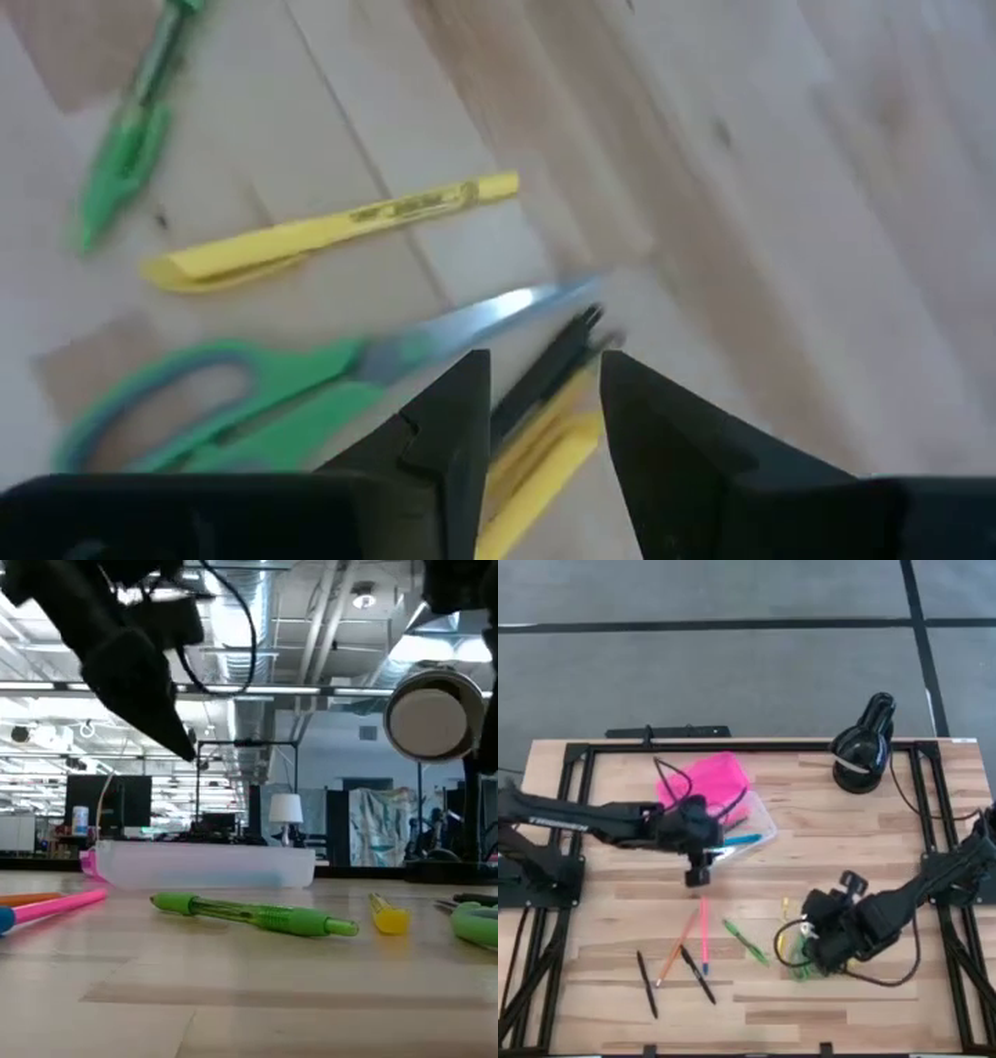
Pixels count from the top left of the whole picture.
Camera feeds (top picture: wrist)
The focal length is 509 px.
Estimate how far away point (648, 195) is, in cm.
21.9
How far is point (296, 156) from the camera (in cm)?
19.3
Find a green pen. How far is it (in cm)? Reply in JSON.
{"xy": [132, 130], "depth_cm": 17.6}
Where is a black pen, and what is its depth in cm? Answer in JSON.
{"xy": [549, 361], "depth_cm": 19.6}
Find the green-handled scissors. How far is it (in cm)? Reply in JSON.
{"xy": [235, 395], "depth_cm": 17.6}
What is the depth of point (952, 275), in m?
0.244
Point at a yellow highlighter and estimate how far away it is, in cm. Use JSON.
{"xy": [328, 226], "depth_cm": 18.4}
